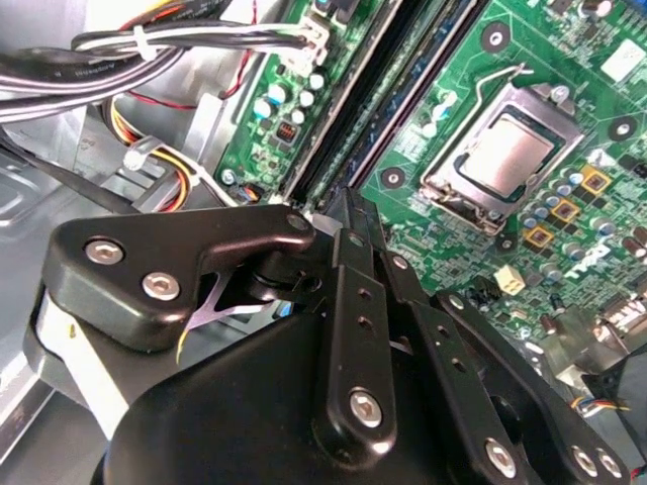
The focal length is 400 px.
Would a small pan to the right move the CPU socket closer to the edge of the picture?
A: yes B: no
B
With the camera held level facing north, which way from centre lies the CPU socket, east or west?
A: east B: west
A
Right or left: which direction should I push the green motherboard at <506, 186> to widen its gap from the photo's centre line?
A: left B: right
B
